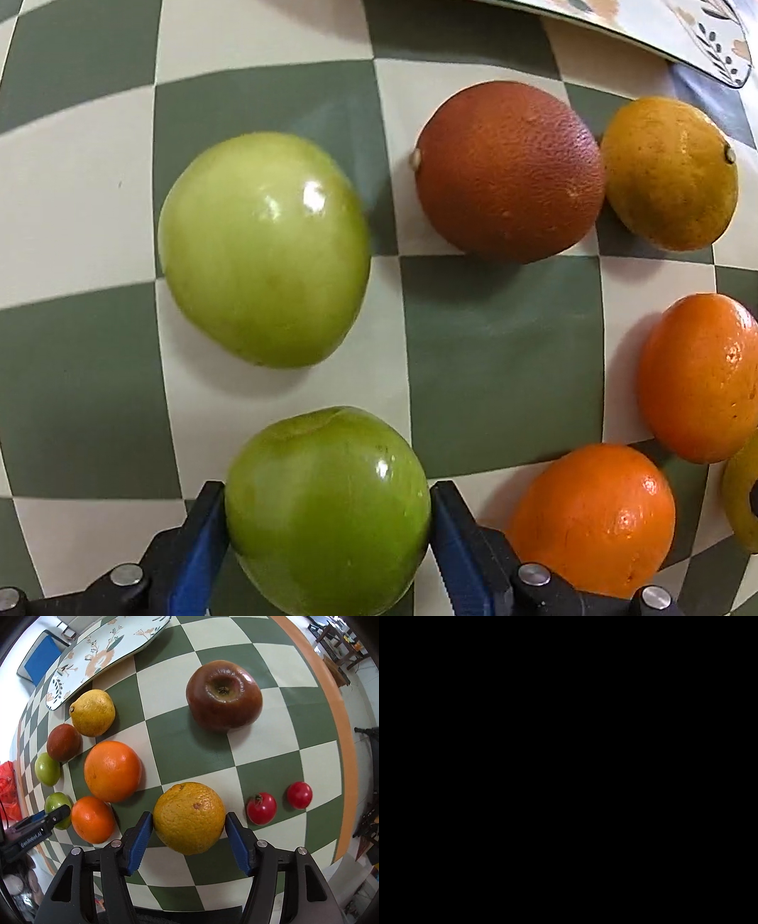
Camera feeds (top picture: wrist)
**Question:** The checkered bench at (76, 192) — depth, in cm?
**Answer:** 11.1 centimetres, roughly.

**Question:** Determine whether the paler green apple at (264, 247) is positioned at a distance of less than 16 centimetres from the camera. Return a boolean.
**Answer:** true

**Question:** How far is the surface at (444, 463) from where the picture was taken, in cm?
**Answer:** 12.5 centimetres from the camera.

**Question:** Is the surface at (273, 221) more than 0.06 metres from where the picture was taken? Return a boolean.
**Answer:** true

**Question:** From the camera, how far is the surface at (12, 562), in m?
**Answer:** The surface at (12, 562) sits about 0.099 metres away.

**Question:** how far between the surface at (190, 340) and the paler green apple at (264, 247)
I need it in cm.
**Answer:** 4.2 centimetres

